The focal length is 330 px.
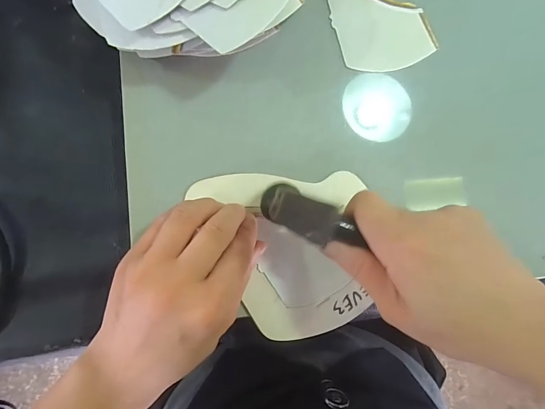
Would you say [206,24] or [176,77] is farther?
[176,77]

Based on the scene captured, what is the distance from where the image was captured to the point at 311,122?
0.839 feet

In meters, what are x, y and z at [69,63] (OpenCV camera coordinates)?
(-0.156, -0.109, 0.249)

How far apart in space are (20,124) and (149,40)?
0.128 m

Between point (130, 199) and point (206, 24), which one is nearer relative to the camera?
point (206, 24)

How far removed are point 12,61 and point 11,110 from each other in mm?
37

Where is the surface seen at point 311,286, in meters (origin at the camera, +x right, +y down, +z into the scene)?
(0.029, 0.060, 0.250)

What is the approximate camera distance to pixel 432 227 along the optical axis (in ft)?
0.573

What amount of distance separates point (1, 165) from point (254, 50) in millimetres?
205

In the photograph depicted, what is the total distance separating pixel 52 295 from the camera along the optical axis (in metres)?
0.244

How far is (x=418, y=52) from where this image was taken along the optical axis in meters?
0.267

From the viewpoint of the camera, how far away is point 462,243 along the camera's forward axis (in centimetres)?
17.2

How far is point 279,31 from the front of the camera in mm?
250

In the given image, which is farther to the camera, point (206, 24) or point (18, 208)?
point (18, 208)

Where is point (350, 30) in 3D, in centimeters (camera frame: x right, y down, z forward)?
(6.3, -14.0, 25.7)

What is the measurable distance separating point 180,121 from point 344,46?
14.2cm

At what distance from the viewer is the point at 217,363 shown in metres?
0.338

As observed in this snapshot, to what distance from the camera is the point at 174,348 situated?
18.0 centimetres

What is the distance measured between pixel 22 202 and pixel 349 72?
267 millimetres

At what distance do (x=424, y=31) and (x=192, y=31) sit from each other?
193 mm

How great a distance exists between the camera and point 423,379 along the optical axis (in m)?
0.363
